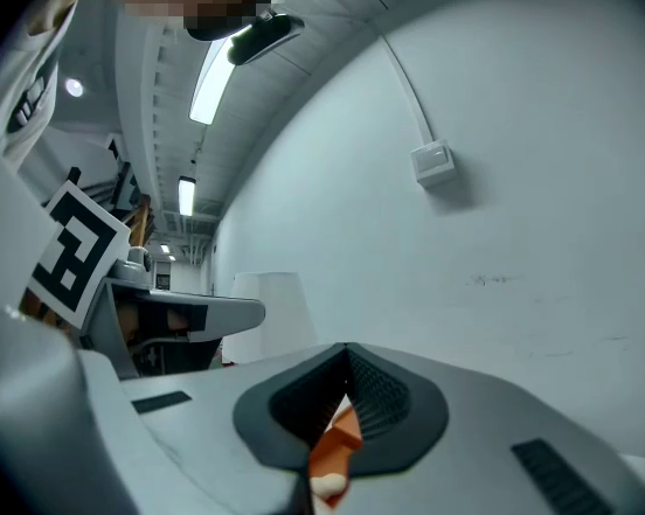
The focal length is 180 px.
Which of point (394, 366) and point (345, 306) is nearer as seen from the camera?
point (394, 366)

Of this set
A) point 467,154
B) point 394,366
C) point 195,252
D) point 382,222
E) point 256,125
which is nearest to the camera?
point 394,366

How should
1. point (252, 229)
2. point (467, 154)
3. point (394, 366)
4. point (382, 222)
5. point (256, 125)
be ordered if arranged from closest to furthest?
point (394, 366) → point (467, 154) → point (382, 222) → point (252, 229) → point (256, 125)

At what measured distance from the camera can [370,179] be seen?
18.58 inches

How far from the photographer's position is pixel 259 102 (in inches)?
47.34

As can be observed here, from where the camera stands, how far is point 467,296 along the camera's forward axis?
0.267 metres

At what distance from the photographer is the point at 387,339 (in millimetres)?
397

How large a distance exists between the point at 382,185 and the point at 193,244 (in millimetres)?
4844

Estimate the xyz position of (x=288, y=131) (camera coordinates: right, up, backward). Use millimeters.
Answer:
(-246, 824, -1015)

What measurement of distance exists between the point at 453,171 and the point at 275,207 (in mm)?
907

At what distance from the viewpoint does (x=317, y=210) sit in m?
0.664

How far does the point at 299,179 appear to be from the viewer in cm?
80.2

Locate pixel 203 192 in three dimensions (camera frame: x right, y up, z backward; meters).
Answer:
(-1.935, 1.032, -2.533)

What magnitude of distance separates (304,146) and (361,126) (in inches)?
15.26

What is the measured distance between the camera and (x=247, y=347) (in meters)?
0.288

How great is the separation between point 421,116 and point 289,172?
0.716m

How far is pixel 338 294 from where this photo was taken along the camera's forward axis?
0.546 metres

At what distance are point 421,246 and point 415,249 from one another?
15 millimetres

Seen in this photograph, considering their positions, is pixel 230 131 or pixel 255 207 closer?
pixel 255 207

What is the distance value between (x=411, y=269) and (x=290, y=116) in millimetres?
1285

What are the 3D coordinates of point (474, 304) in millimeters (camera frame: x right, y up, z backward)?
(283, -91, -255)

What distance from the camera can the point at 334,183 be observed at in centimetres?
59.9

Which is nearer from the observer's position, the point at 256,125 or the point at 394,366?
the point at 394,366
